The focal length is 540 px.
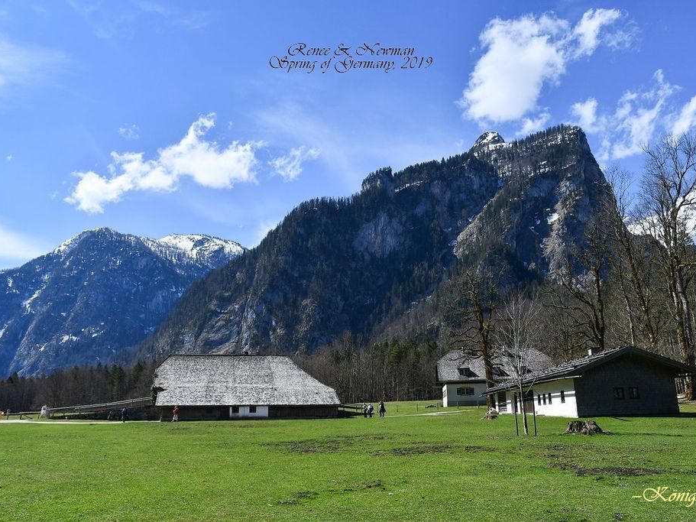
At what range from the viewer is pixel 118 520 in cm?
1092

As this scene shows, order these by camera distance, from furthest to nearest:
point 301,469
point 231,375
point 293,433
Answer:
point 231,375 → point 293,433 → point 301,469

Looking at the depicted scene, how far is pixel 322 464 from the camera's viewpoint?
18.7 m

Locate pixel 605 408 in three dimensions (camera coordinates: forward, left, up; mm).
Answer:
(37353, -18025, -10332)

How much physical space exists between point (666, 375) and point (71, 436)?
40614 mm

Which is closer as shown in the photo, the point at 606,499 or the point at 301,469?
the point at 606,499

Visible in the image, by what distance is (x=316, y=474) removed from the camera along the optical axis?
16271mm

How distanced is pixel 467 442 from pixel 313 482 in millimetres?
12241

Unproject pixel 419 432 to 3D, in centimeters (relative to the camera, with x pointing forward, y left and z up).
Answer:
(3250, -436, -1041)

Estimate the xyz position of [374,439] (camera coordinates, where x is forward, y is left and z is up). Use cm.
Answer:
(2863, -143, -953)

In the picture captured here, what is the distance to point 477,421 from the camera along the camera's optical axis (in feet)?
131

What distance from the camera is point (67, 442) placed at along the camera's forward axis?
29801mm

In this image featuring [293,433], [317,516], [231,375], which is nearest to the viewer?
[317,516]

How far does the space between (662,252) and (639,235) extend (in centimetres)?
822

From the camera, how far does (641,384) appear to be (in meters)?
37.7

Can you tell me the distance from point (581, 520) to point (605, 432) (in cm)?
1806

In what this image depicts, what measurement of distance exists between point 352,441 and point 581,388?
62.4 feet

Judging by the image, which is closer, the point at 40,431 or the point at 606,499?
the point at 606,499

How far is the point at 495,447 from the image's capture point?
2223cm

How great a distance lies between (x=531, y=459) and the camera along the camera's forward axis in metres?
18.1

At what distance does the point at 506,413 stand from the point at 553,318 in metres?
32.5

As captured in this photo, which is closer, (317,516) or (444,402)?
(317,516)

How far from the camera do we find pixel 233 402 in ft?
194
